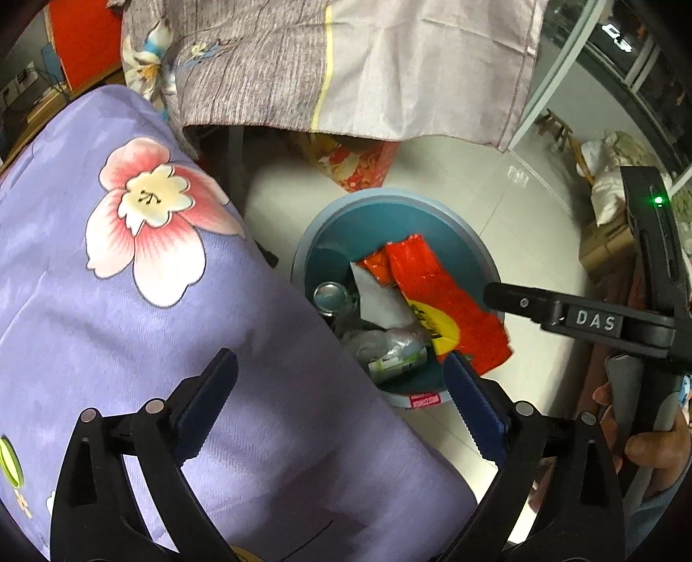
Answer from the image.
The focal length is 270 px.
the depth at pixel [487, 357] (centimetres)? That's 22.5 cm.
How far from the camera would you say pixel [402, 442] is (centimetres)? The camera is 13.9 cm from pixel [402, 442].
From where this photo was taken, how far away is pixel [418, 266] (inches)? That's 12.6 in.
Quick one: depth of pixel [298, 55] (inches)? Its depth is about 12.8 in.
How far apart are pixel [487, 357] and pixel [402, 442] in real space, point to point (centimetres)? It comes to 13.9 cm.
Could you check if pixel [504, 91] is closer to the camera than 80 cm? Yes
